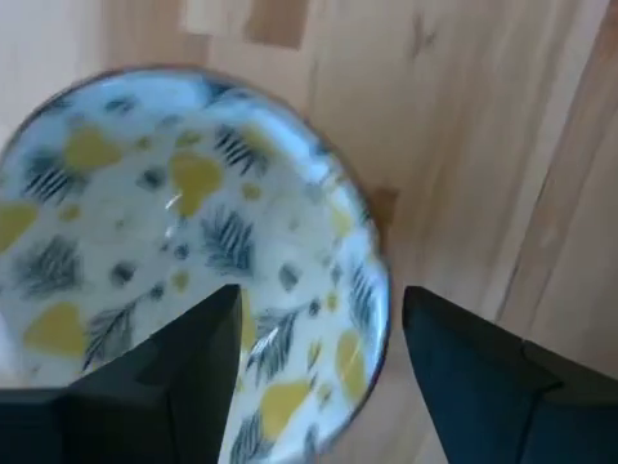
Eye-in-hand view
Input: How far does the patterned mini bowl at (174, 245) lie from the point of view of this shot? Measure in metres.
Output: Estimated at 0.155 m.
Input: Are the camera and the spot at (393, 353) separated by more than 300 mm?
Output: No
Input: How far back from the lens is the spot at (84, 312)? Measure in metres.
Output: 0.141 m, roughly.
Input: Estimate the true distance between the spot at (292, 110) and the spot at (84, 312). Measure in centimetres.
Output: It comes to 10.2 cm.
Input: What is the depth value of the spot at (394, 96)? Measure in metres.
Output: About 0.142 m from the camera.
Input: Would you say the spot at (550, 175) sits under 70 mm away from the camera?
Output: No
